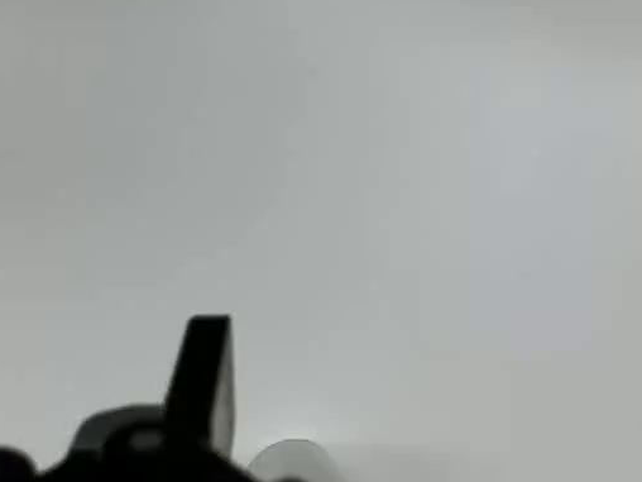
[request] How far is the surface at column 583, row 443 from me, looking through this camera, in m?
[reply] 0.773 metres
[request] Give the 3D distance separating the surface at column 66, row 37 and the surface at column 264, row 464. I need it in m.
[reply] 0.325 metres
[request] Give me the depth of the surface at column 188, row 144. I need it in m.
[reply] 0.586 metres
